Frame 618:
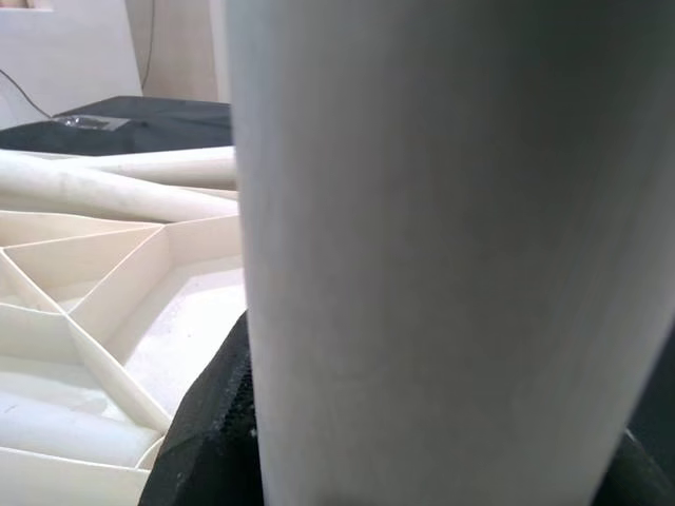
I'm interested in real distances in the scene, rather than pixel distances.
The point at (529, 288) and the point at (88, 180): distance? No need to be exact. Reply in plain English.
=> Straight-line distance, the point at (529, 288) to the point at (88, 180): 37 centimetres.
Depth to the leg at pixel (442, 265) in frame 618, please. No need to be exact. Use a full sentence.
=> Seen from the camera, the leg at pixel (442, 265) in frame 618 lies at a depth of 4 centimetres.
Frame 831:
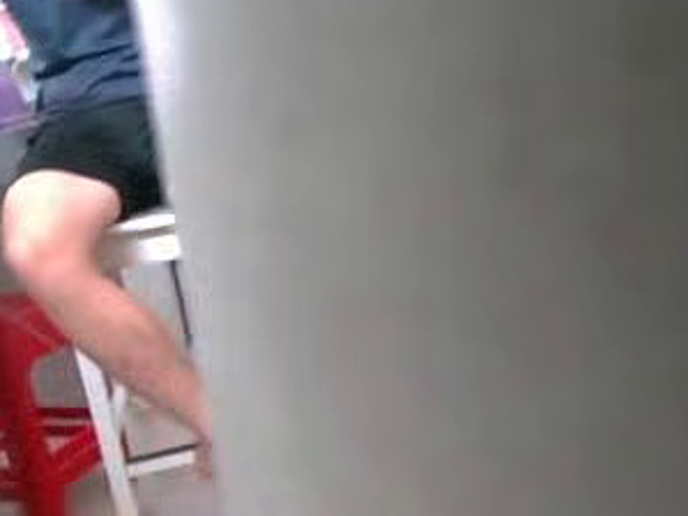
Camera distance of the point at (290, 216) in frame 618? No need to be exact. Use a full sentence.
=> The depth of the point at (290, 216) in frame 618 is 5 centimetres.
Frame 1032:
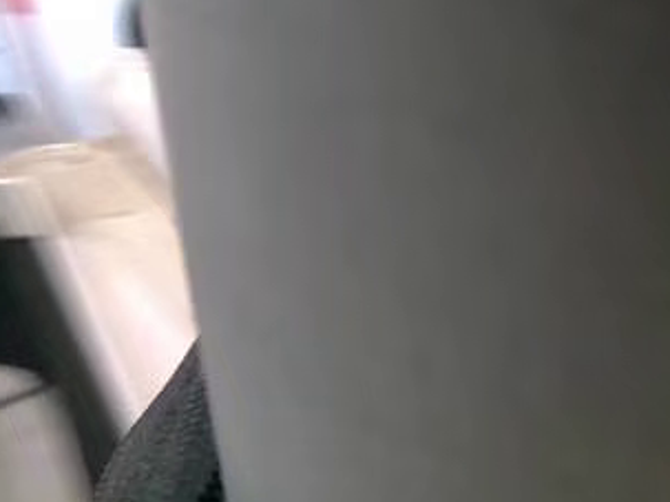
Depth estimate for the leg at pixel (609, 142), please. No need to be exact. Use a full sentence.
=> The leg at pixel (609, 142) appears at a camera distance of 4 centimetres.
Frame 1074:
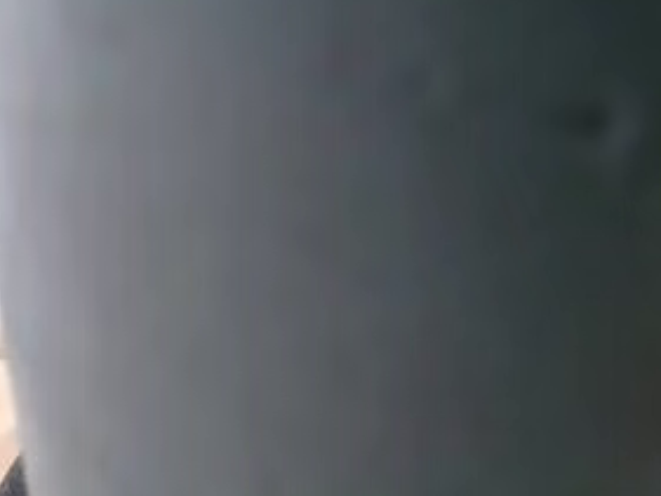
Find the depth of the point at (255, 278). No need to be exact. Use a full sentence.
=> The distance from the camera to the point at (255, 278) is 5 centimetres.
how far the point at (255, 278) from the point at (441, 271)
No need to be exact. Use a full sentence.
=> distance from the point at (255, 278) to the point at (441, 271) is roughly 1 centimetre
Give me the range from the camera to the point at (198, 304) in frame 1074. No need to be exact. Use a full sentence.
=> Along the camera's viewing axis, the point at (198, 304) in frame 1074 is 5 centimetres out.
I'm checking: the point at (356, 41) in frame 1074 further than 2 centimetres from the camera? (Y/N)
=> Y
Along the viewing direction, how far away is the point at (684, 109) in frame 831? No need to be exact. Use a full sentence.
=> Relative to the camera, the point at (684, 109) in frame 831 sits at a depth of 4 centimetres.
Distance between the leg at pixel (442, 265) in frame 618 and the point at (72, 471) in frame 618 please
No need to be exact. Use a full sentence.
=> A straight line from the leg at pixel (442, 265) in frame 618 to the point at (72, 471) in frame 618 would be 15 centimetres long.
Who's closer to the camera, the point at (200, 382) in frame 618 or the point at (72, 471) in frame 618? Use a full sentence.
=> Of the point at (200, 382) in frame 618 and the point at (72, 471) in frame 618, nearest the camera position is the point at (200, 382) in frame 618.
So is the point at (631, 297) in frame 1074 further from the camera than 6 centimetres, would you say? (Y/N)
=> N
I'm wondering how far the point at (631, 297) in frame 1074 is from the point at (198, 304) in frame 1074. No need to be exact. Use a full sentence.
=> The direct distance between the point at (198, 304) in frame 1074 and the point at (631, 297) in frame 1074 works out to 2 centimetres.
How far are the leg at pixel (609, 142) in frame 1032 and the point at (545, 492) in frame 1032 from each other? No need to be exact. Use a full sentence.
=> The distance of the leg at pixel (609, 142) in frame 1032 from the point at (545, 492) in frame 1032 is about 2 centimetres.
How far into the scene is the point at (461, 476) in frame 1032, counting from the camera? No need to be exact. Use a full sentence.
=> The photo places the point at (461, 476) in frame 1032 at a depth of 5 centimetres.
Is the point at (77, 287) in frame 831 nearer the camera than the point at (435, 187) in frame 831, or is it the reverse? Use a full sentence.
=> Of the two, the point at (77, 287) in frame 831 and the point at (435, 187) in frame 831, the one nearest the camera is the point at (435, 187) in frame 831.
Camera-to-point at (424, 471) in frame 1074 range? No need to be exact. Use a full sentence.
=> In camera coordinates, the point at (424, 471) in frame 1074 has a depth of 5 centimetres.
